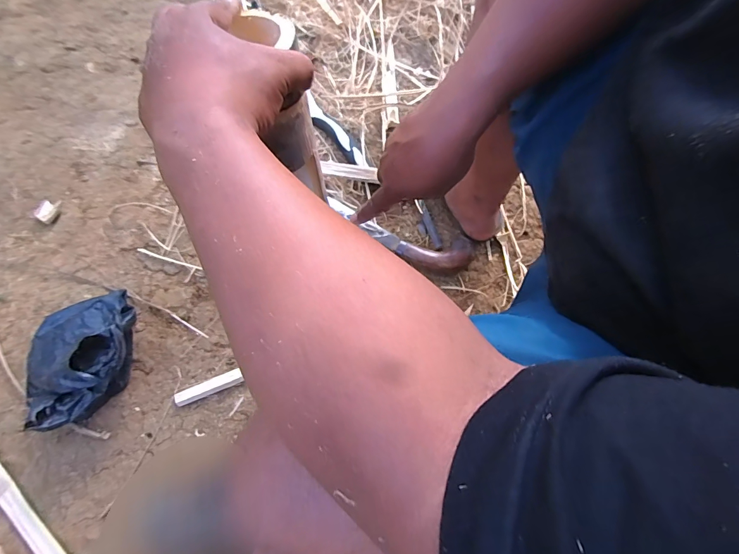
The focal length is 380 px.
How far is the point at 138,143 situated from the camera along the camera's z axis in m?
0.796

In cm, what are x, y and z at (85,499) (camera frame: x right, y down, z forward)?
(-43.9, 34.5, 58.9)

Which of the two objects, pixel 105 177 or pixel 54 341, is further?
pixel 105 177

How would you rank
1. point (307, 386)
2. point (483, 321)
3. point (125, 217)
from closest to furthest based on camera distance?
point (307, 386) → point (483, 321) → point (125, 217)

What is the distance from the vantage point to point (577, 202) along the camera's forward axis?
0.774 feet

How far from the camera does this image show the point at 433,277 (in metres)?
0.708

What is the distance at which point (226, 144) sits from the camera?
0.626 ft

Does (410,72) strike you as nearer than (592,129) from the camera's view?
No

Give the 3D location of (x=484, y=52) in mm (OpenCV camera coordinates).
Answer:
(91, -177, 300)

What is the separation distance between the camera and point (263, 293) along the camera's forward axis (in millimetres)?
150

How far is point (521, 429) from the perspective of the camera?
103 mm

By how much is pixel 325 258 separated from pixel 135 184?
0.790 meters

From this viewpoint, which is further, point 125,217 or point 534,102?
point 125,217

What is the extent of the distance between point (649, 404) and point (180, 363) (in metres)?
0.691

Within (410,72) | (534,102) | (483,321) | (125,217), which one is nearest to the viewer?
(483,321)

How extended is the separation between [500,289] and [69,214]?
83.4cm

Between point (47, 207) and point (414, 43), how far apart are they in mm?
840

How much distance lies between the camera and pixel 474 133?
0.337 meters

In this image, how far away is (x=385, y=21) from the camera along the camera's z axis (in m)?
0.869

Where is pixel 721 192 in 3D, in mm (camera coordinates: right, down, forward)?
(136, -33, 147)

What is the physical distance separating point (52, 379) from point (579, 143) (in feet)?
2.407

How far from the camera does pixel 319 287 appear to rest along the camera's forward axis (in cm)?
14.2

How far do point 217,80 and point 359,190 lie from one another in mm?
562
